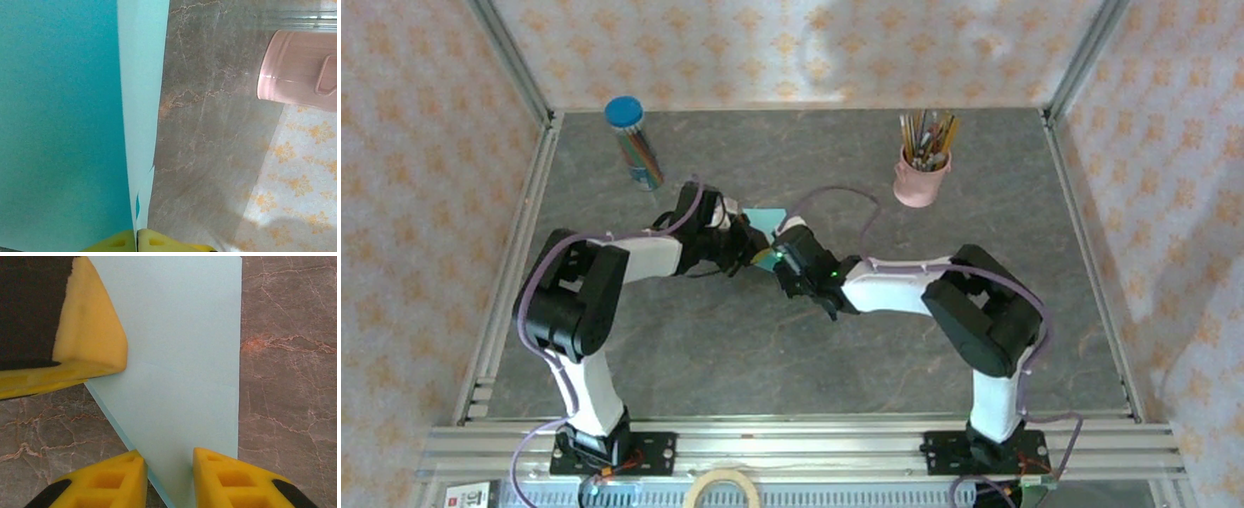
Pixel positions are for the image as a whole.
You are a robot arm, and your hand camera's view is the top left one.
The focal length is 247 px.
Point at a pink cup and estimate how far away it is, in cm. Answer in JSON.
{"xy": [302, 69], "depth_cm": 28.3}
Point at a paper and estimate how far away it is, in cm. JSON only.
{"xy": [48, 125], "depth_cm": 7.6}
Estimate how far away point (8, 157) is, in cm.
7.6
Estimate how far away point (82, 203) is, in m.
0.092
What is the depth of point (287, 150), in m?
0.646
